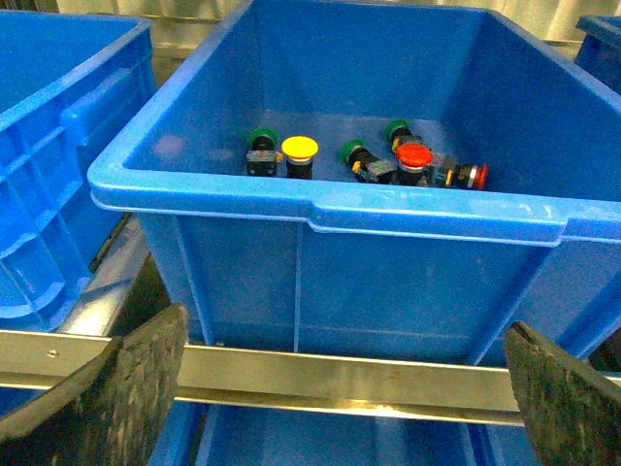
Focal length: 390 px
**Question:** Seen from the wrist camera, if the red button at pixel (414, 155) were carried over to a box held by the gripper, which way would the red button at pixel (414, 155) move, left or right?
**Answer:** Left

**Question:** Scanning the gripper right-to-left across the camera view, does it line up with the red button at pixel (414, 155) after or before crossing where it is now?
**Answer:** Before

